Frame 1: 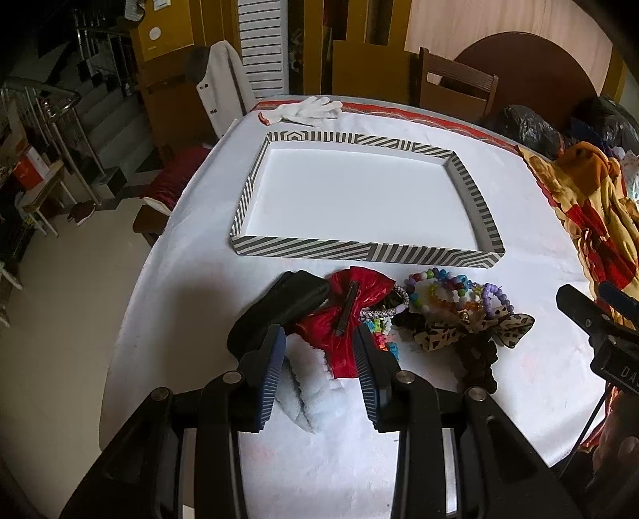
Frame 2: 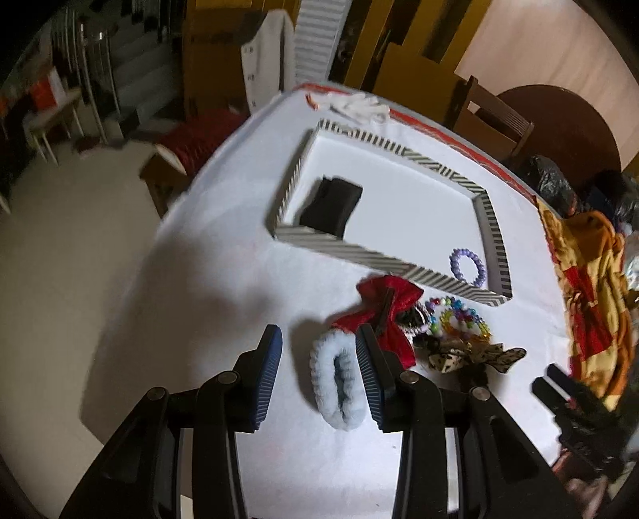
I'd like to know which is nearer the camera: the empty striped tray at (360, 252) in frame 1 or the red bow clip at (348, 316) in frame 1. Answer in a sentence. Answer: Comparing the empty striped tray at (360, 252) in frame 1 with the red bow clip at (348, 316) in frame 1, the nearer to the camera is the red bow clip.
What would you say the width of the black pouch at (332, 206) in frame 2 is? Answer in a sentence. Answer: The width across the black pouch at (332, 206) in frame 2 works out to 48 millimetres.
